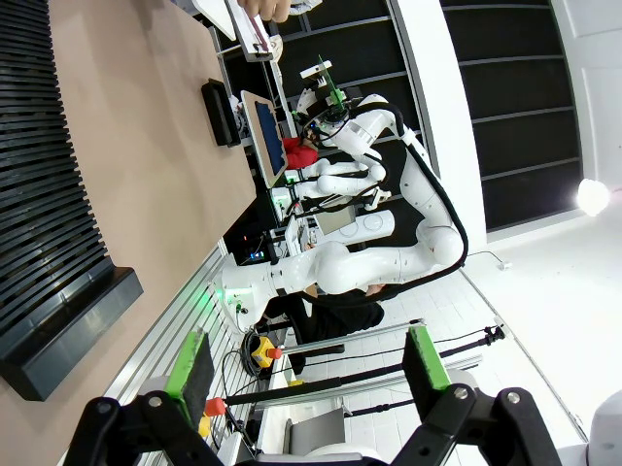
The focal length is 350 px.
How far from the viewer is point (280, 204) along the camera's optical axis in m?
2.129

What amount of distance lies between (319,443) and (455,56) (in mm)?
4762

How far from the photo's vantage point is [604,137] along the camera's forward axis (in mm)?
3922

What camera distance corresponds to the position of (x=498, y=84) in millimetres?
4342

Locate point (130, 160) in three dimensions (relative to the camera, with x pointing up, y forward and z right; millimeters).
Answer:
(108, 439, -250)

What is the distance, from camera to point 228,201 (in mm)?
849

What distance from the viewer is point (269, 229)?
2003 mm

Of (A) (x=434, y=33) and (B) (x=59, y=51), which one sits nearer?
(B) (x=59, y=51)

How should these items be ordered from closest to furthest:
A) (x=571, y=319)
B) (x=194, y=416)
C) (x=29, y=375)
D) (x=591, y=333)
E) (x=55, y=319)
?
1. (x=194, y=416)
2. (x=29, y=375)
3. (x=55, y=319)
4. (x=591, y=333)
5. (x=571, y=319)

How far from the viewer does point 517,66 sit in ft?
13.821

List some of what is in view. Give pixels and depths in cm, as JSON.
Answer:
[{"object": "table", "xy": [147, 175], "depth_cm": 48.2}]

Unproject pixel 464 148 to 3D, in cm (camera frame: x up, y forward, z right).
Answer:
(125.5, 447.3, 213.5)

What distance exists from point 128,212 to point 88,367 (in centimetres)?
21.3

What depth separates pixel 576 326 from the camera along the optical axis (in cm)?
286.0

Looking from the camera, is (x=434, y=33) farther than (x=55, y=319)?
Yes

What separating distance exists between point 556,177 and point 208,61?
5869 mm

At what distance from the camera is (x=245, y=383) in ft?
3.350

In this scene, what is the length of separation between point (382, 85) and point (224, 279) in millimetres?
4352
